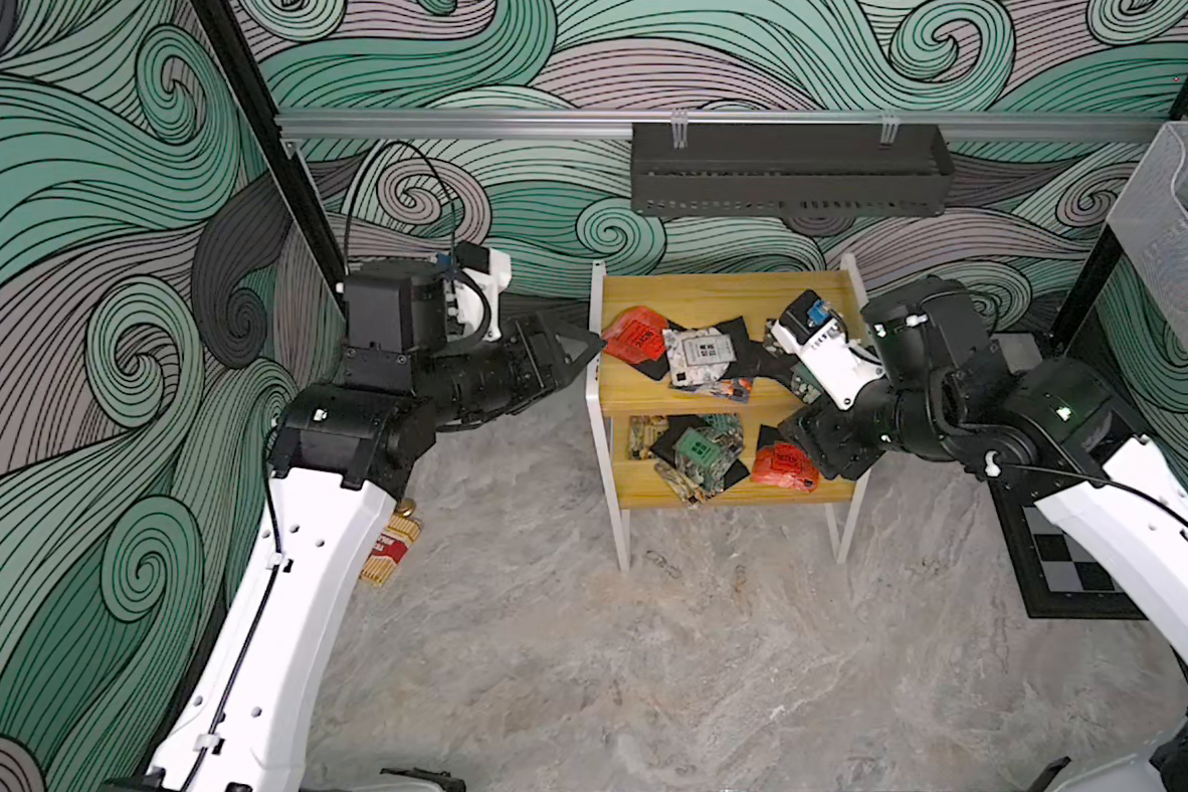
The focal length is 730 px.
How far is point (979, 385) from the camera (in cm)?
47.8
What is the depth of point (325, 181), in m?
1.057
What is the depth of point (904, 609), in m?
0.929
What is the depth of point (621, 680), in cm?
86.7
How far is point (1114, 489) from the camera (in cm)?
41.4
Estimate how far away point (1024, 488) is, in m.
0.450
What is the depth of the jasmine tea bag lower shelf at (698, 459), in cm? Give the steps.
Opposite edges: (654, 459), (743, 459)
Physical size ≈ 10.6 cm
Size in the image = 743 - 654 = 89 px
Distance = focal length * physical size / size in the image = 730 * 10.6 / 89 = 86.9 cm
